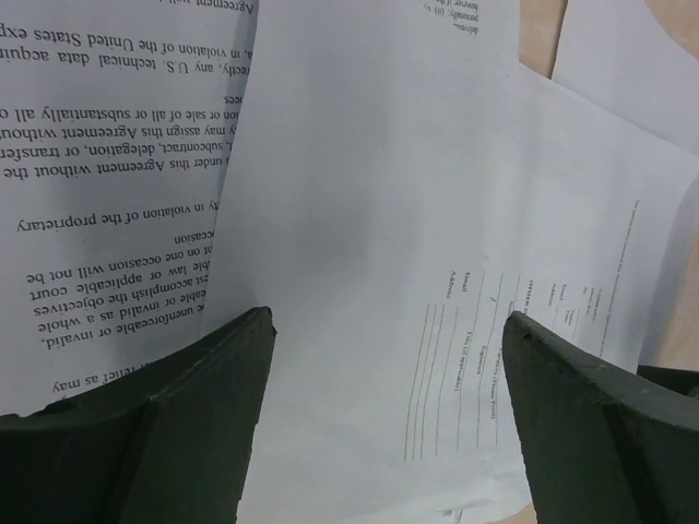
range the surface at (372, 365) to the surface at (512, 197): 10.2 centimetres
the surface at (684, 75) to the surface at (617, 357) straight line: 19.2 centimetres
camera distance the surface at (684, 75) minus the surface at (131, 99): 16.5 centimetres
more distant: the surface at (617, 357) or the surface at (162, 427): the surface at (617, 357)
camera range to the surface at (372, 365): 18.7 centimetres
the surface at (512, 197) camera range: 21.6 centimetres
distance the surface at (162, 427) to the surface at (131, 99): 8.6 centimetres
